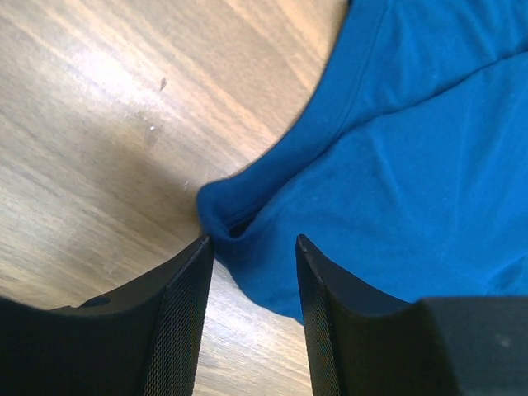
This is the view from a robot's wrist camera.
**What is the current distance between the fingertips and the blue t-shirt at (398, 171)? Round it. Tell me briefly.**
approx 11 cm

